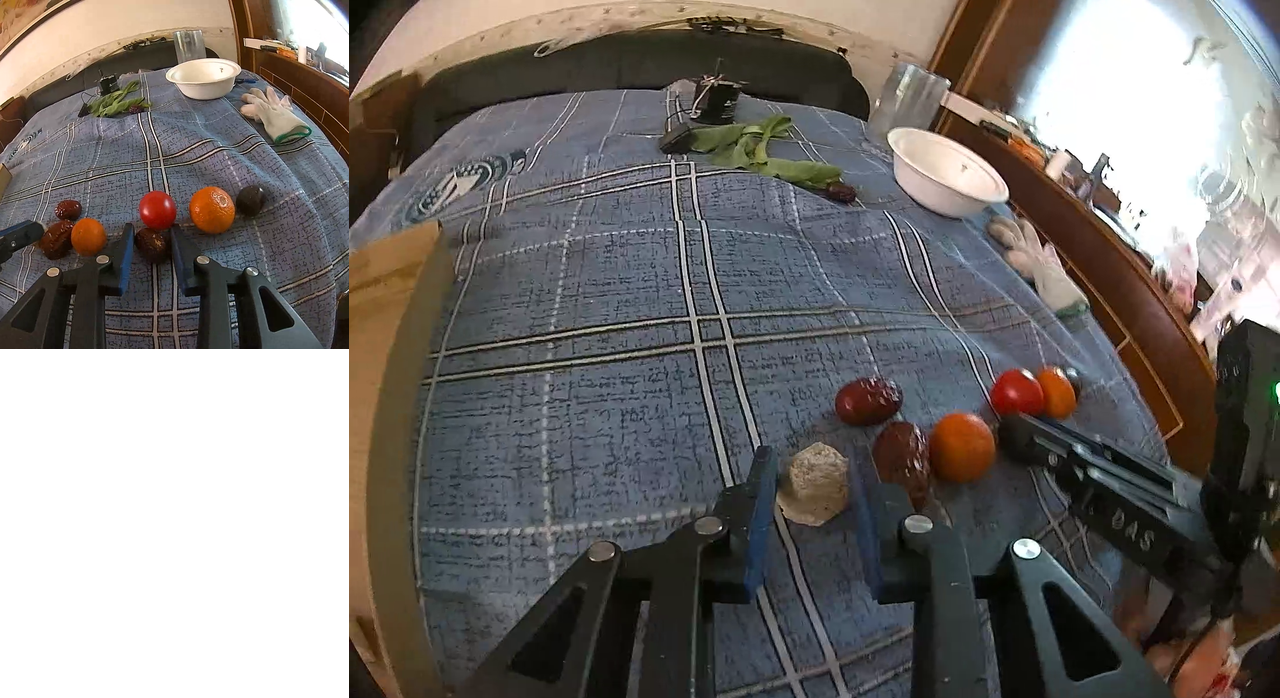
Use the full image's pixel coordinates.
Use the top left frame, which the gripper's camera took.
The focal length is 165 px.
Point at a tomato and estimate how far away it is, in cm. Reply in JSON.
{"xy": [157, 209], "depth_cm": 11.6}
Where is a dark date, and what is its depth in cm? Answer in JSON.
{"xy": [152, 243], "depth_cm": 11.0}
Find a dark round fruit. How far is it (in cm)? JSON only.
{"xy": [250, 201], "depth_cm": 11.1}
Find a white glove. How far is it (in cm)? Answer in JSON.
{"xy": [273, 115], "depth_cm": 16.7}
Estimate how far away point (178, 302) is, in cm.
9.0
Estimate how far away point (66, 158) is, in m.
0.239
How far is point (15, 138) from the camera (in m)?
0.463
